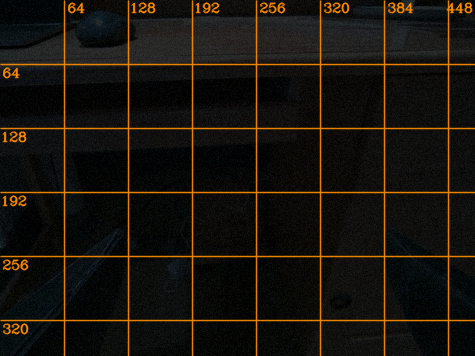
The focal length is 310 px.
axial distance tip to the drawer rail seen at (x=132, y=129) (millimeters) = 259
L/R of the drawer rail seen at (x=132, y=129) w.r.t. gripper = left
